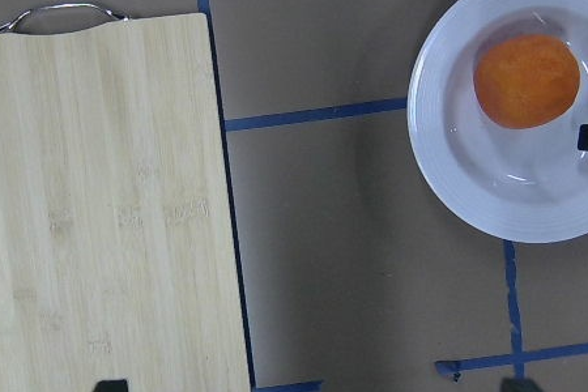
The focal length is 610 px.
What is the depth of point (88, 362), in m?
0.520
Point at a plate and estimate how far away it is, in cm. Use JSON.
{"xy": [522, 184], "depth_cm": 51.6}
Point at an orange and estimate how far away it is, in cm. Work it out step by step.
Pixel: (527, 77)
Endpoints: (513, 38), (541, 123)
Apparent span = sqrt((541 - 513)^2 + (123 - 38)^2) = 89 px
Real span: about 7.0 cm
Distance = focal length * real span / apparent span = 610 * 7.0 / 89 = 48.0 cm
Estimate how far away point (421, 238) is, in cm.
53.0
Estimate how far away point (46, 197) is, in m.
0.508
